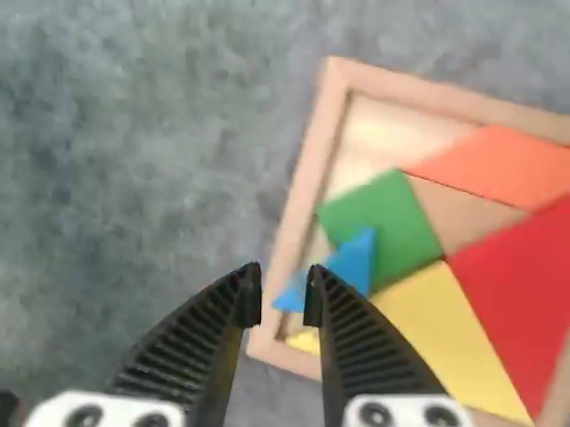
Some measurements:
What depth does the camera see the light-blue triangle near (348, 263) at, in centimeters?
around 14.4 cm
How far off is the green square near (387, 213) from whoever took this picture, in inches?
around 6.0 in
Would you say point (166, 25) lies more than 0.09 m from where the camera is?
yep
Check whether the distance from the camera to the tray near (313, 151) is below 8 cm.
nope
